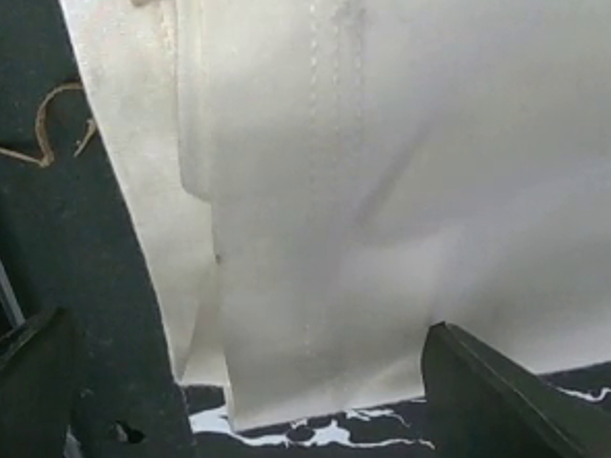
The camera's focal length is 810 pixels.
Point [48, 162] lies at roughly 16.2 centimeters from the camera.
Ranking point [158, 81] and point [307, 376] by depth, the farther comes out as point [307, 376].
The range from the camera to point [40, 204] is 17.4 centimeters.
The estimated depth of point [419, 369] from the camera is 16.0 centimeters.
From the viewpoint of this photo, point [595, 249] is 14.6 centimeters away.
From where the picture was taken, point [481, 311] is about 15.4 centimeters away.
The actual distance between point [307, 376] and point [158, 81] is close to 6.3 centimeters.
